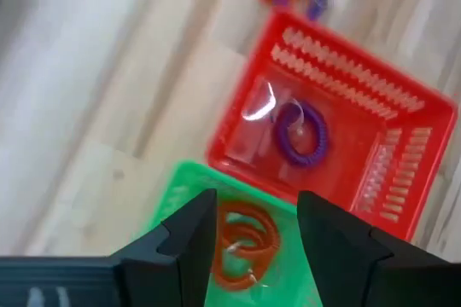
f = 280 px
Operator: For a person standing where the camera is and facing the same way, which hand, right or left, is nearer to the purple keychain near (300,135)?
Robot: right
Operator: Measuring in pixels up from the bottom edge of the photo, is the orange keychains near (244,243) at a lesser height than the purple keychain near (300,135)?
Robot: yes
